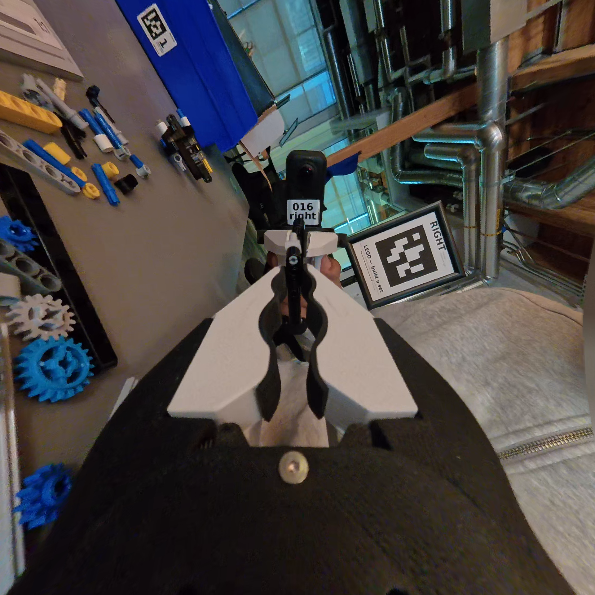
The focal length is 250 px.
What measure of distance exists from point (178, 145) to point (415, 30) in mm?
4619

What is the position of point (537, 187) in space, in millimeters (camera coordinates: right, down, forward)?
(2012, -925, 2090)

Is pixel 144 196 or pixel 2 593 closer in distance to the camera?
pixel 2 593

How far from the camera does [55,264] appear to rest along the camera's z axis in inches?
3.75

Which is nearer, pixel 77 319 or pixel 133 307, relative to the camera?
pixel 77 319

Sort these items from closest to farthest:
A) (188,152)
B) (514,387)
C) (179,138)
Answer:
(514,387), (179,138), (188,152)

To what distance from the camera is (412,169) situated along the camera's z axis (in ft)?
12.209

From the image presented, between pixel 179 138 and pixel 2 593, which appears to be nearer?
pixel 2 593

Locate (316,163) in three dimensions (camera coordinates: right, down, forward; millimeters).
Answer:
(21, -146, 271)

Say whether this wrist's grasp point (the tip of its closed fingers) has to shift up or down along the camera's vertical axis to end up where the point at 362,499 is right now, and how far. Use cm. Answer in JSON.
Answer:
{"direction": "down", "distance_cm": 5.1}

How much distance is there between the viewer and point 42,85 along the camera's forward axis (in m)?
0.132

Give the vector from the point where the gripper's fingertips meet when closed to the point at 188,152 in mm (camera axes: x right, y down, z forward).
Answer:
(-122, -147, 126)

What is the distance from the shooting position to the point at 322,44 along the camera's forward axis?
15.139 feet

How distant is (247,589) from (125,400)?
0.052 metres

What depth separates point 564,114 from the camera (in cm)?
230.7

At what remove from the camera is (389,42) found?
11.499ft

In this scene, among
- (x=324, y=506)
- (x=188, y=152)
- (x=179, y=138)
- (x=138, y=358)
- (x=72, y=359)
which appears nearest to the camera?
(x=324, y=506)

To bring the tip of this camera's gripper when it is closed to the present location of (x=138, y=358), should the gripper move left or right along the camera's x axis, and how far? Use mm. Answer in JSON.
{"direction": "left", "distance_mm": 78}

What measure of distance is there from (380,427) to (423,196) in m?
4.659

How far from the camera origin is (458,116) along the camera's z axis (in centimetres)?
275.3

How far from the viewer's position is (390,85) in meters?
3.779

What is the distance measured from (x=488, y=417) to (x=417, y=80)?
166.26 inches

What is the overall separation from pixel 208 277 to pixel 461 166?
3.126 meters

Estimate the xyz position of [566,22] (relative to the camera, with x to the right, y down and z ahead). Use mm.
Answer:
(2200, -2253, 2043)

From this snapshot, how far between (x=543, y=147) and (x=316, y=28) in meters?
4.416

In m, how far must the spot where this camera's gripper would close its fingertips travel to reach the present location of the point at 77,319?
0.104

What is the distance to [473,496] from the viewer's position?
0.162 feet
